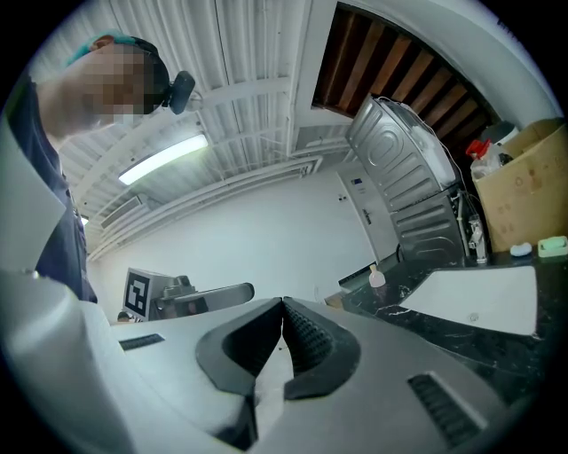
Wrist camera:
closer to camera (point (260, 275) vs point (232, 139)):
Point (232, 139)
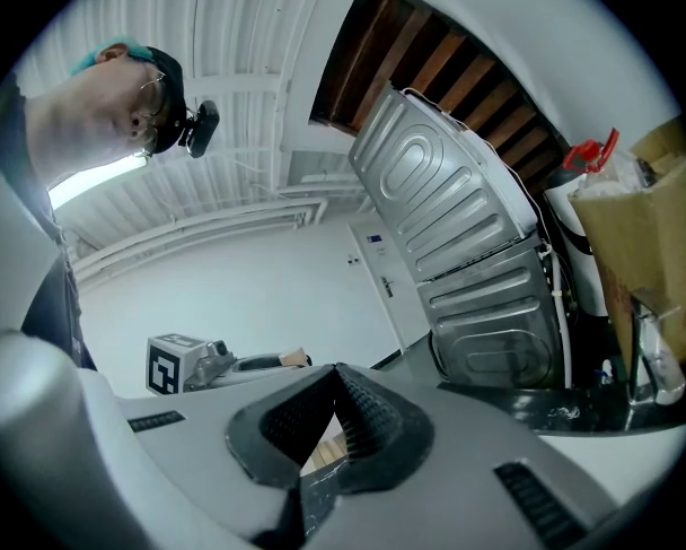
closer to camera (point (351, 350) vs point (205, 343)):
Point (205, 343)
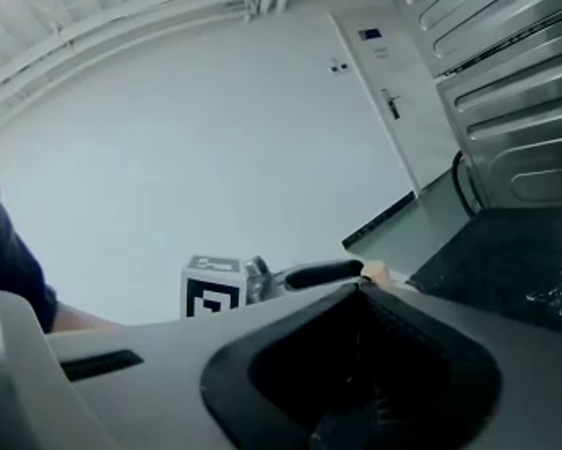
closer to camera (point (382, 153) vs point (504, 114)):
Point (504, 114)
